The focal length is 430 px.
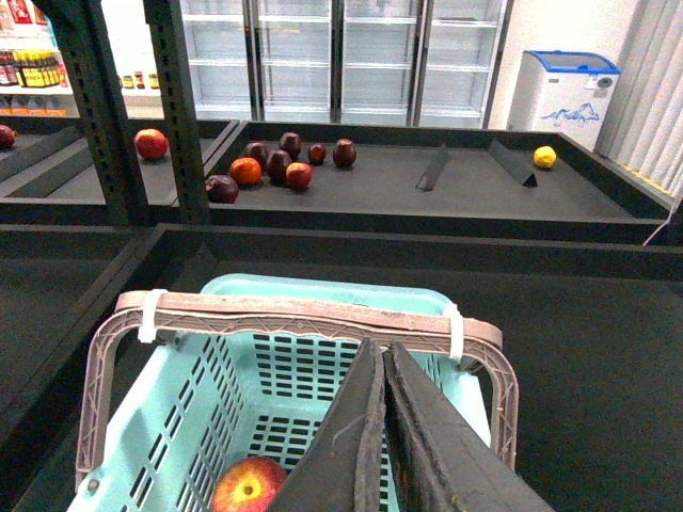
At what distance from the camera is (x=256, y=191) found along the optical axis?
4.164 feet

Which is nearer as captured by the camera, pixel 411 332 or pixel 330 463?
pixel 330 463

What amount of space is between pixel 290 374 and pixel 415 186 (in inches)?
36.21

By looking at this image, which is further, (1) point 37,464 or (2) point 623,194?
(2) point 623,194

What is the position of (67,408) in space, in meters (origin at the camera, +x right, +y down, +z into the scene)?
(-0.360, 0.194, 0.556)

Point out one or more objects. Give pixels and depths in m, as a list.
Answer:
- apple (247, 484): 0.385 m
- handle (310, 316): 0.281 m
- basket (223, 374): 0.500 m

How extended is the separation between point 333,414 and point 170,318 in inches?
9.55

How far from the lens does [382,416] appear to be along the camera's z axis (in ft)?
0.280

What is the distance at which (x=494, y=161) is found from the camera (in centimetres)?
156.8

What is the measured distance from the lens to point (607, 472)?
0.516m

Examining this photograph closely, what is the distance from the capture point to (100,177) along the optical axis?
828 mm

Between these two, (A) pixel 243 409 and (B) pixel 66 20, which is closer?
(A) pixel 243 409

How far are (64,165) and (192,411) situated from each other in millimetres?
1227

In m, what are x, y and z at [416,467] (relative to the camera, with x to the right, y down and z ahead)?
(0.012, 0.033, 0.067)

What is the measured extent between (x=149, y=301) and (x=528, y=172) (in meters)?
1.313

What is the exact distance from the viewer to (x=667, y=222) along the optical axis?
3.059 feet

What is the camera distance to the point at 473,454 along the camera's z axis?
0.207 feet

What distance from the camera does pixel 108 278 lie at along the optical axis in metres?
0.720
